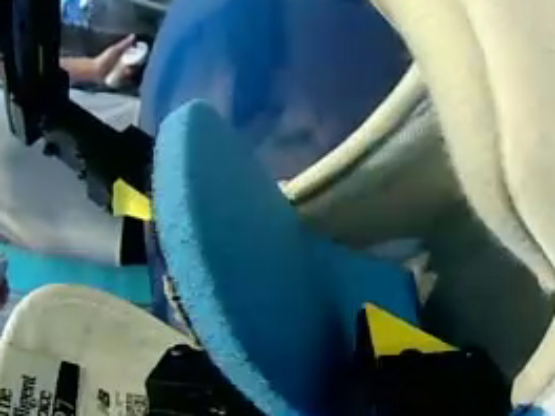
Operator: How far away does the point at [362, 154] sit from the point where this was shot?
Robot: 99 mm
Operator: How far away does the point at [141, 5] sit from the point where this was shot?
Robot: 1972 mm
Operator: How far away does the point at [97, 263] sit from the point where this was shot?
Robot: 900 mm
Operator: How far away does the point at [236, 410] sit from the point where this was shot?
Robot: 77 mm
Operator: How far away does the point at [368, 85] sit from the point where this was shot?
Robot: 233 mm
Operator: How far away does the point at [15, 17] sit from the point where this was shot?
Robot: 127 mm
